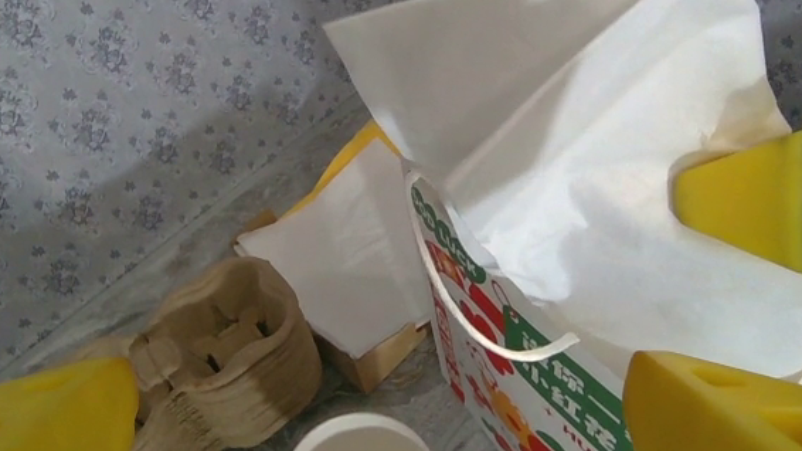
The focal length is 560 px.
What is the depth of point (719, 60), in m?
0.143
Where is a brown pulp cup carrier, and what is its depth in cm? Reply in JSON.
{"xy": [252, 352], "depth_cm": 38.8}
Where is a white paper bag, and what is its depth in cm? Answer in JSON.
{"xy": [549, 90], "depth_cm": 12.6}
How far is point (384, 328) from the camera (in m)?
0.463
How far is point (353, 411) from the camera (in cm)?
48.1
